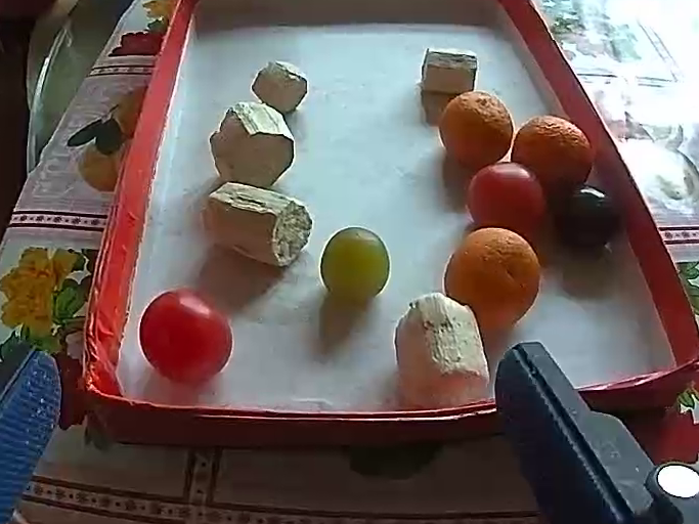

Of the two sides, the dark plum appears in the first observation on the right.
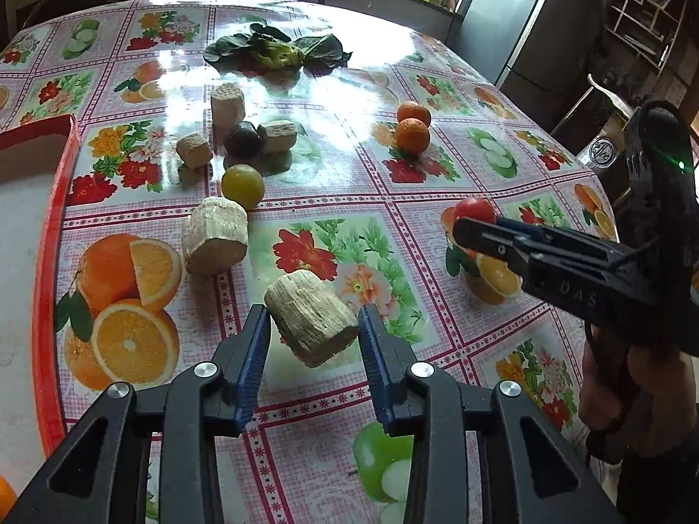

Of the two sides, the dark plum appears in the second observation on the left.
